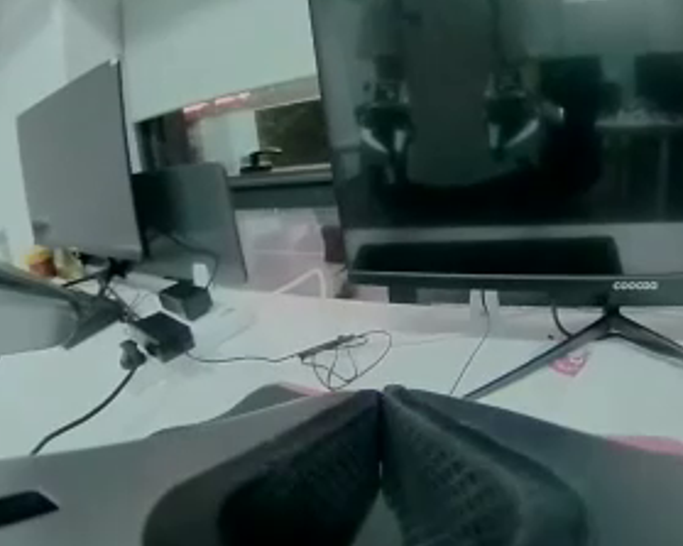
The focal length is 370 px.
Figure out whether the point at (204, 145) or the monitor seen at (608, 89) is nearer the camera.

monitor seen at (608, 89)

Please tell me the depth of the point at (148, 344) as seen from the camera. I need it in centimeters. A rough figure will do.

46

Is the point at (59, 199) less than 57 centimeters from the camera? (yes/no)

no

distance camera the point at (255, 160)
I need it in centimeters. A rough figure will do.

107

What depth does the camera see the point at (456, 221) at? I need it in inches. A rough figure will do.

14

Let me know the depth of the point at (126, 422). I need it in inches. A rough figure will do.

16

